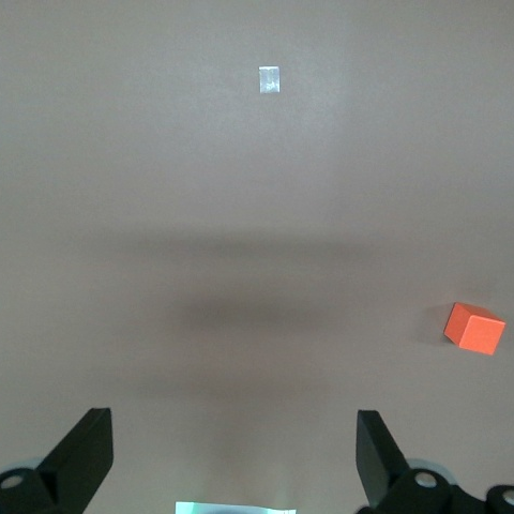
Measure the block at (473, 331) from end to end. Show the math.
Real size ≈ 6.2 cm
Edge pixels: (467, 348), (482, 307)
Size in pixels = √((482 - 467)² + (348 - 307)²) = 44 px
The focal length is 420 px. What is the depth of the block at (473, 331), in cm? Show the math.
Distance = focal length · real size / size in pixels = 420 · 6.2 / 44 = 59.2 cm
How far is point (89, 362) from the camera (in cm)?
60.3
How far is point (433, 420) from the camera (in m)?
0.632
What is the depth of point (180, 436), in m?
0.636
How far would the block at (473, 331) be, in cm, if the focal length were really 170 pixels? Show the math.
Distance = focal length · real size / size in pixels = 170 · 6.2 / 44 = 24.0 cm
